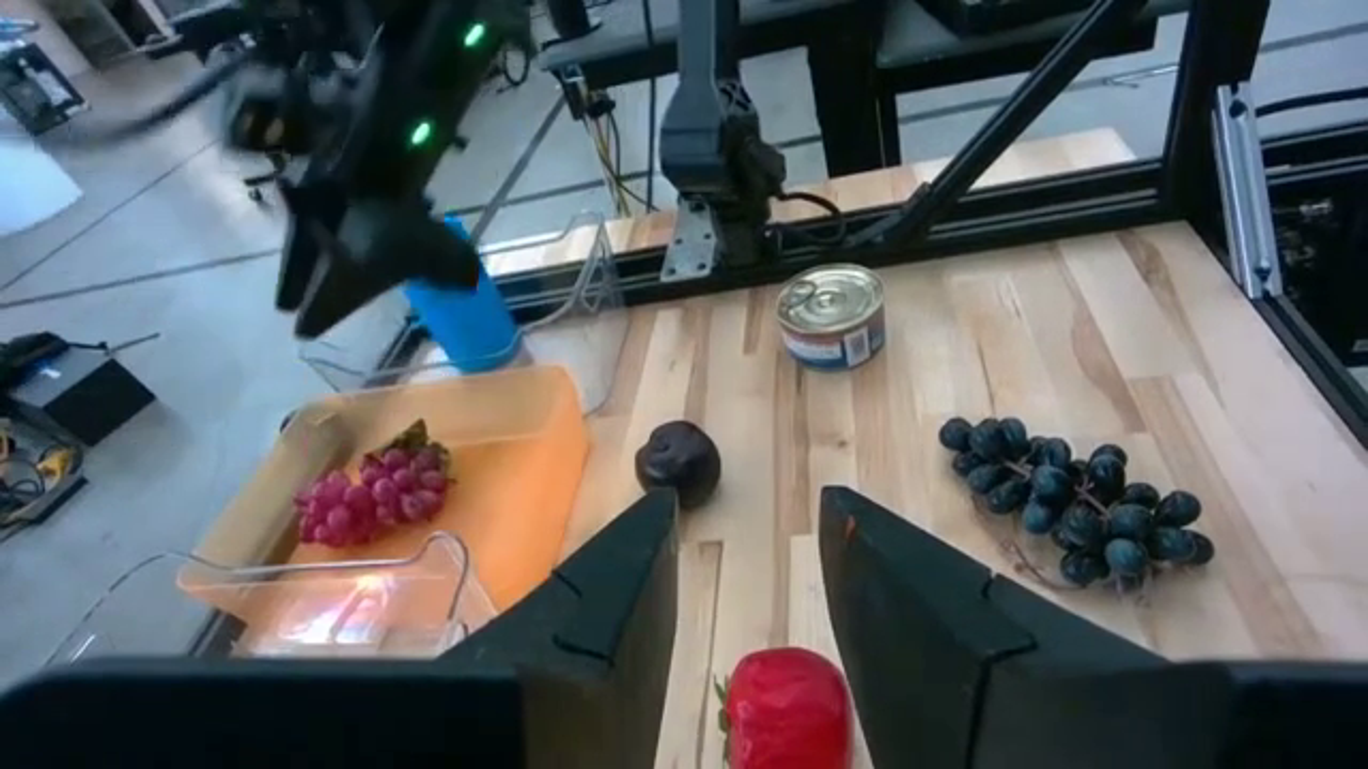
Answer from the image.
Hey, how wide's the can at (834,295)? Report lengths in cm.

approximately 7.9 centimetres

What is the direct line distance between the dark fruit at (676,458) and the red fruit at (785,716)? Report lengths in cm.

approximately 18.8 centimetres

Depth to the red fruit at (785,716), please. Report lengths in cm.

approximately 30.2 centimetres

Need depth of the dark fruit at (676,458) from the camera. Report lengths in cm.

approximately 45.4 centimetres

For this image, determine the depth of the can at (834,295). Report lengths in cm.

approximately 53.9 centimetres

